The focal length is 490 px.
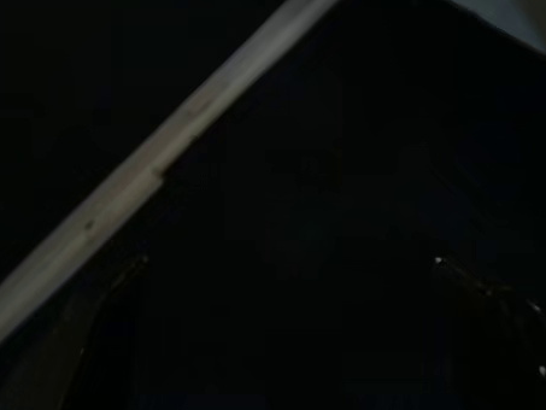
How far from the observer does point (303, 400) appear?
0.668 m

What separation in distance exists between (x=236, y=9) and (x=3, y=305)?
2.144ft

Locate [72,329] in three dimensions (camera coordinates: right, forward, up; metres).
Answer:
(-0.031, 0.075, -0.019)

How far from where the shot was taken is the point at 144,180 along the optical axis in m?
0.812

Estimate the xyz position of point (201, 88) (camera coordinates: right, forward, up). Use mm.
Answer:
(-125, 857, 202)

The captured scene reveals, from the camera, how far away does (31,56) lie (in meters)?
0.944

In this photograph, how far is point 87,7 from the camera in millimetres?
959

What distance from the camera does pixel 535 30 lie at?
0.836m

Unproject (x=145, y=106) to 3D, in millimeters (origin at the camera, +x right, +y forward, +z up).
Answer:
(-226, 863, 172)

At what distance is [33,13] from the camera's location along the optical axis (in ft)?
3.191

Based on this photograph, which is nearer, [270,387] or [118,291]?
[118,291]

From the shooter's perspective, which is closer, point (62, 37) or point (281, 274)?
point (281, 274)

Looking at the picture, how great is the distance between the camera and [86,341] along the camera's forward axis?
73 mm

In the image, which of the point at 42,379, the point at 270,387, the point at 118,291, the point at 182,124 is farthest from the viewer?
the point at 182,124

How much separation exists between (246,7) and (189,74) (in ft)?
0.546

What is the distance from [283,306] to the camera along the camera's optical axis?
0.713 m

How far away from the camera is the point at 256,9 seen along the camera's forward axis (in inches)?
35.48

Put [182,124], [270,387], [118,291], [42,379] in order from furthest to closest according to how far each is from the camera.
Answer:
[182,124] > [270,387] > [118,291] > [42,379]

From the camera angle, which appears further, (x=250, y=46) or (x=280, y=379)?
(x=250, y=46)

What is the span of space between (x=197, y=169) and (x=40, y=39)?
449 mm

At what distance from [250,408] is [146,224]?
32.5cm

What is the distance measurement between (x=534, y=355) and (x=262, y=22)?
2.918ft

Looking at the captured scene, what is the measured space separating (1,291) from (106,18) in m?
0.538
